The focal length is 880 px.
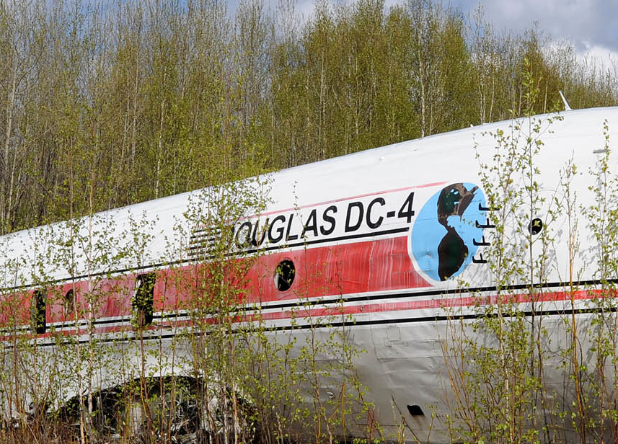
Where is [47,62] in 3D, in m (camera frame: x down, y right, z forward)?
(-5.15, -8.42, 30.75)

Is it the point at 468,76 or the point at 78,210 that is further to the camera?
the point at 468,76

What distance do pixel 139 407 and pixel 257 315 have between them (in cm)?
217

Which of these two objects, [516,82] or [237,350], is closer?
[237,350]

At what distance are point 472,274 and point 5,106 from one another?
24.5 metres

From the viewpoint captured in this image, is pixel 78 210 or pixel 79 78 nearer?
pixel 78 210

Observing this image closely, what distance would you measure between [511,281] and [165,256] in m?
5.34

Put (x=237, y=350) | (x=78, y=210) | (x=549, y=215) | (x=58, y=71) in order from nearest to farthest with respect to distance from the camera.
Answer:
(x=549, y=215) < (x=237, y=350) < (x=78, y=210) < (x=58, y=71)

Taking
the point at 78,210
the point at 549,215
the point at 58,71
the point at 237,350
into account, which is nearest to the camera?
the point at 549,215

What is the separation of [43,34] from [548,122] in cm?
2439

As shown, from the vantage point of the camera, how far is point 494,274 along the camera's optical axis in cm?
868

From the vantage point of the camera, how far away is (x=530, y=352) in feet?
25.5

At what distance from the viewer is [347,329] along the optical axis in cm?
1003

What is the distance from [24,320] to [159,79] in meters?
19.2

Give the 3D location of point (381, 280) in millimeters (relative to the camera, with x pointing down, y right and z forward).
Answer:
(648, 816, 9829)

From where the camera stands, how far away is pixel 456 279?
30.1ft

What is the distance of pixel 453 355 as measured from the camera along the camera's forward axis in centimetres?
918

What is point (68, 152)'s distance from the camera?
12239mm

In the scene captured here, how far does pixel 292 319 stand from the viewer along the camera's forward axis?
10.6 m

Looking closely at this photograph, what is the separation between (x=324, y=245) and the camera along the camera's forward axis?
34.7ft

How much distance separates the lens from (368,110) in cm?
3139

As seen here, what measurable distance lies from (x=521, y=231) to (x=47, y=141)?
944 inches

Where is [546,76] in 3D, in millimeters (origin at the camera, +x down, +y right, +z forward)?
(-5553, 9047, 33324)
